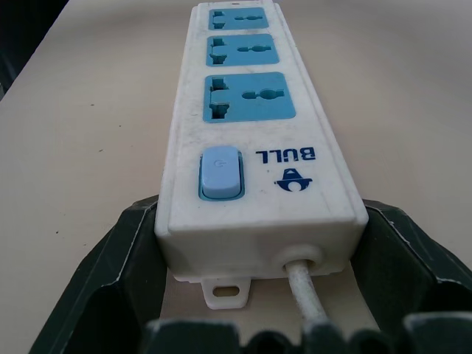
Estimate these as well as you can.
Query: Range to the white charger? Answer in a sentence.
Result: It's about 7.7 cm away.
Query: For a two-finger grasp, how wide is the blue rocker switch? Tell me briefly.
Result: About 1.1 cm.
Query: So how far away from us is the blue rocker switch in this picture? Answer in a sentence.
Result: I'd say 7.9 cm.
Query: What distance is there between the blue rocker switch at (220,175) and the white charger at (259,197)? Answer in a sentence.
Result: It comes to 1.2 cm.
